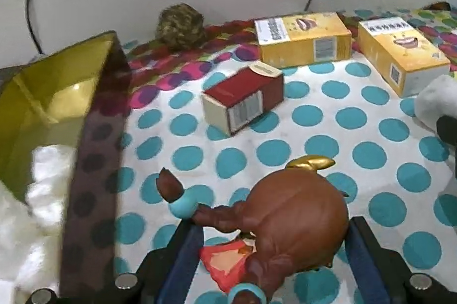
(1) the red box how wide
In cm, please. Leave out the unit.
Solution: 3.7
